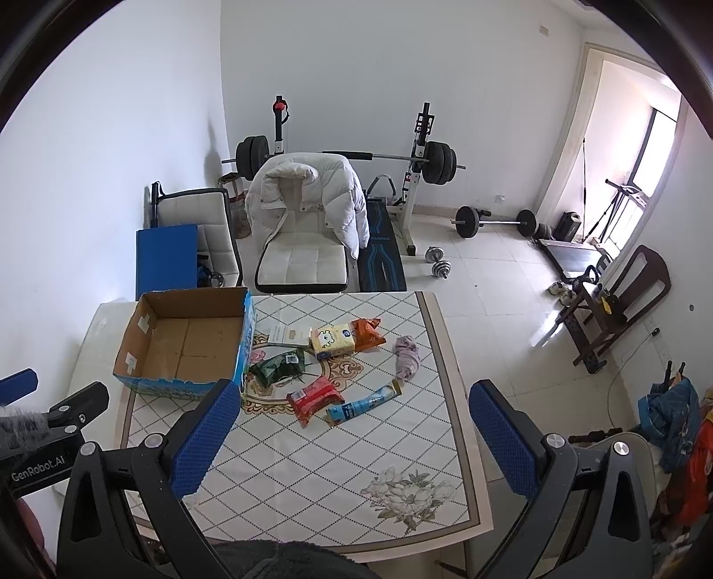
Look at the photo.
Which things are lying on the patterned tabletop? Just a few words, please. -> open cardboard box, several colourful packets, a purplish cloth-like item
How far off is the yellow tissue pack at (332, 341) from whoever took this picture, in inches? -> Approximately 24.0 inches
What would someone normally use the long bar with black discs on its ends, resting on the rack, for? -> It is used for lifting weights to build strength.
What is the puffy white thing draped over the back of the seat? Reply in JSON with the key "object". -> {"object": "jacket"}
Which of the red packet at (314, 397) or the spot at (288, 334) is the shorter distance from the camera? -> The red packet
